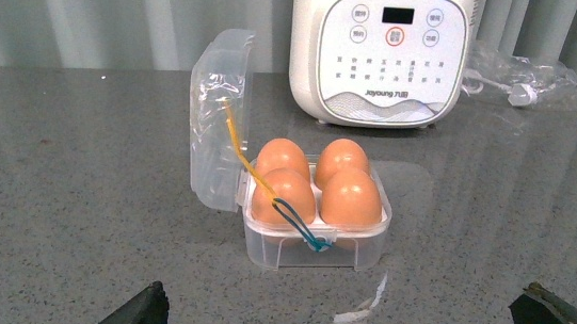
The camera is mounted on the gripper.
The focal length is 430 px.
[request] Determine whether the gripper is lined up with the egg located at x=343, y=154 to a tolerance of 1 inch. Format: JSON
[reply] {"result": false}
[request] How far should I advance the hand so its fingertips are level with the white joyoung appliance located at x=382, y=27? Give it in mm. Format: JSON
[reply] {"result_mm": 378}
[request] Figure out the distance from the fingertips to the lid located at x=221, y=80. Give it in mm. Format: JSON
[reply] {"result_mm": 160}
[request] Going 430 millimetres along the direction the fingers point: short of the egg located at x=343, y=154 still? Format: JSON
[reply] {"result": false}
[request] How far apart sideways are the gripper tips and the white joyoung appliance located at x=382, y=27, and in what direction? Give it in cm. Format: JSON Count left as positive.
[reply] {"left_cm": -7}
